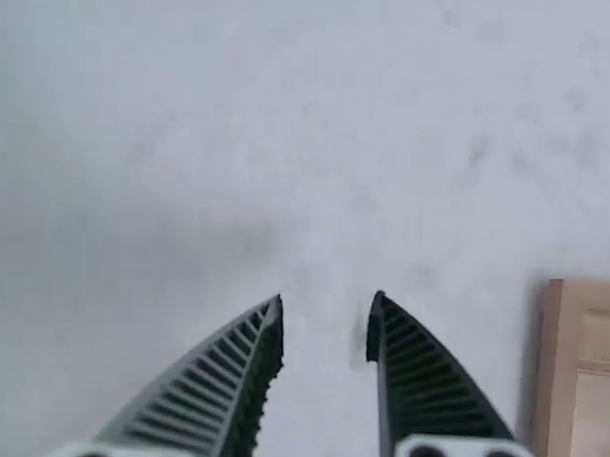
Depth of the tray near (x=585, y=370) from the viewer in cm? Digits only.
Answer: 16.6
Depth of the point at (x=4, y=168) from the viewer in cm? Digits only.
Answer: 15.9
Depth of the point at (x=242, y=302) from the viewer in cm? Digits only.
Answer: 16.0
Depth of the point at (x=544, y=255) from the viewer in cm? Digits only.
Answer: 16.9
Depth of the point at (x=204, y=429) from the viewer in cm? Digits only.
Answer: 8.2
